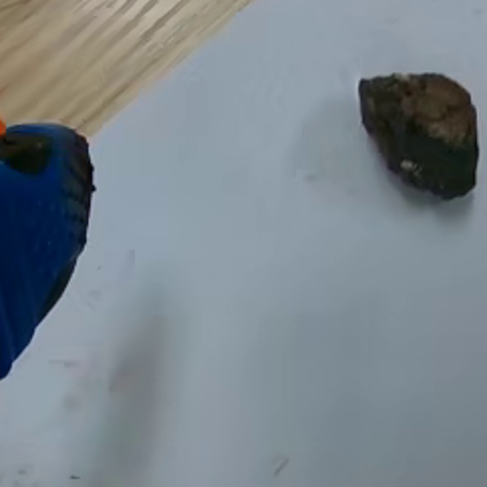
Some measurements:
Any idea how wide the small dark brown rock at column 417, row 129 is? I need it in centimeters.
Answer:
I'd say 2.1 cm.
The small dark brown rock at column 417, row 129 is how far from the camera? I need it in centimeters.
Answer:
Roughly 14.5 cm.
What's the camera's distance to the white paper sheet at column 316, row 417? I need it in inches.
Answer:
Roughly 6.2 in.
